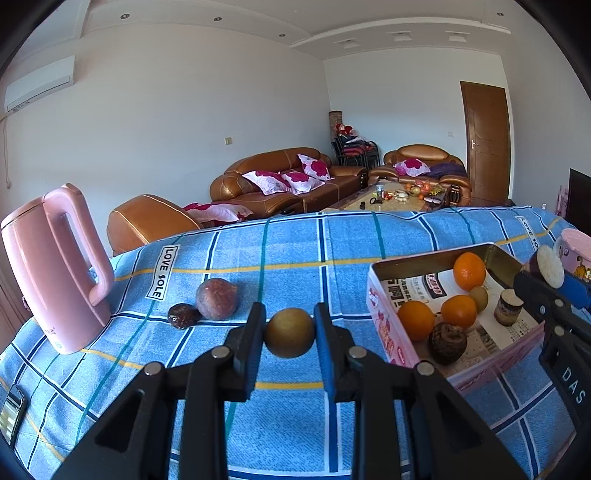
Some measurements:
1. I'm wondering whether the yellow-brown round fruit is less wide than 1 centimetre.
nope
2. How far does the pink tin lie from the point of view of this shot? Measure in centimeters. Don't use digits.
eighteen centimetres
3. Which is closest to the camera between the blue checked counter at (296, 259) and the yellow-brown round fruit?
the yellow-brown round fruit
